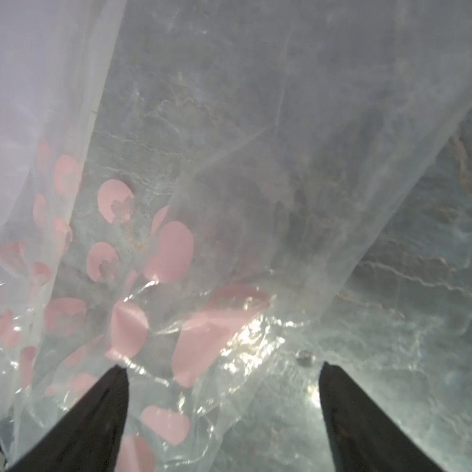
vertical error from the tool axis to the empty spotted bag seen at (204, 163), wrist view: up: 54 mm
lateral correction for the empty spotted bag seen at (204, 163): left: 7 mm
the empty spotted bag seen at (204, 163) forward distance from tips along the gripper's axis: 82 mm
